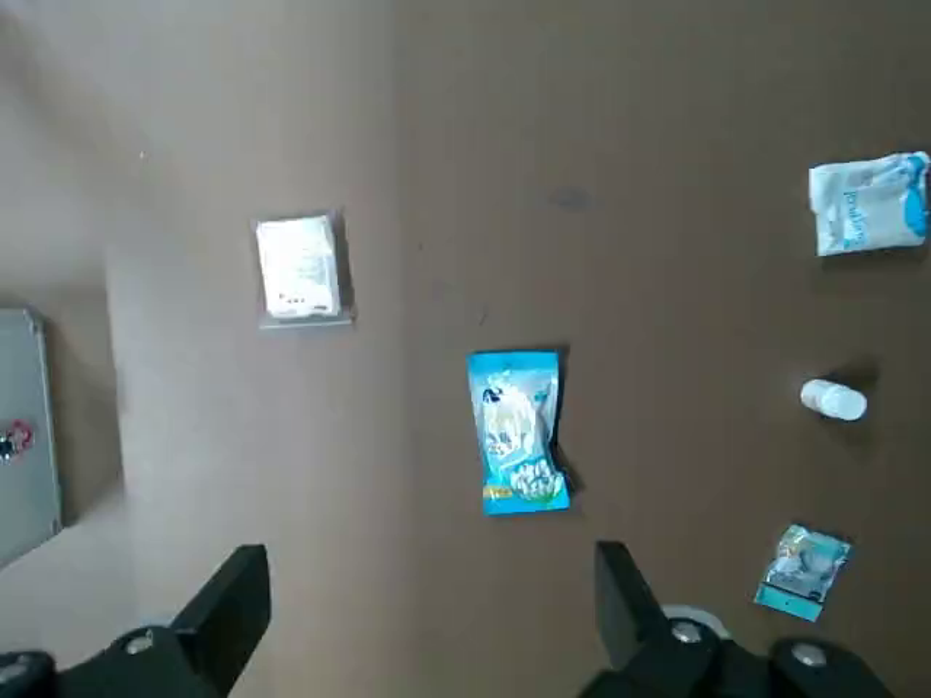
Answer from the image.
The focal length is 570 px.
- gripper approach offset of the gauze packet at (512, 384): 17.1 inches
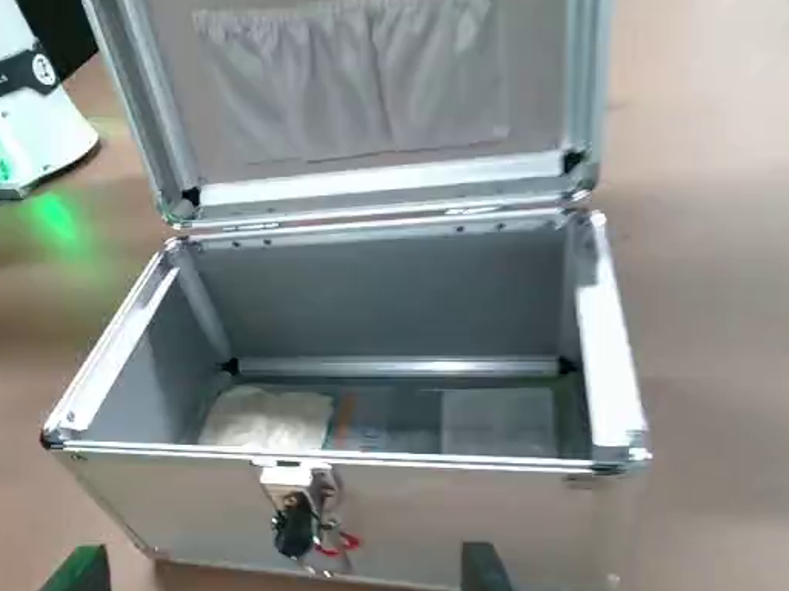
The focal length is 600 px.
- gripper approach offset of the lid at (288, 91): 7.9 inches
